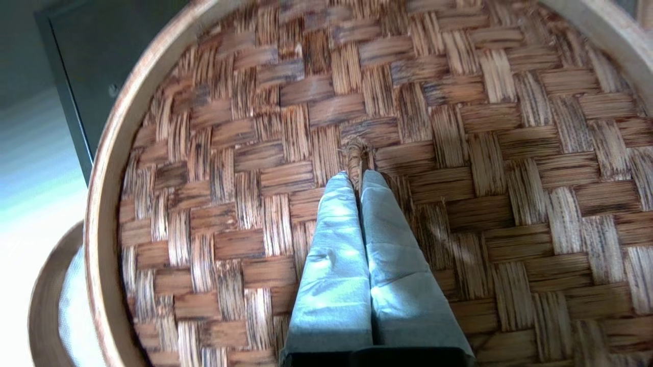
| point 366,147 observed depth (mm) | 145 |
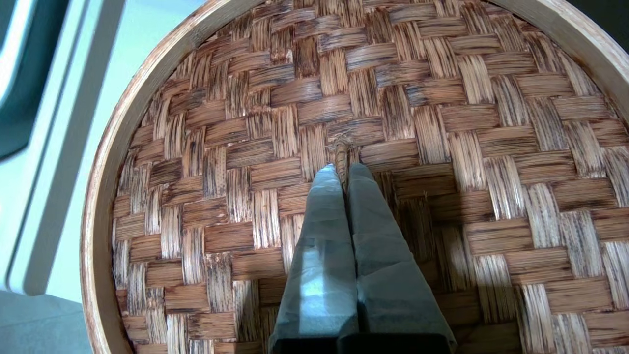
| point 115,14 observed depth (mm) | 329 |
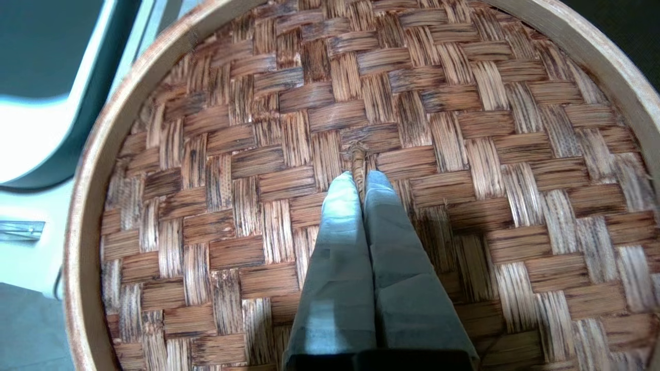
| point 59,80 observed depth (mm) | 433 |
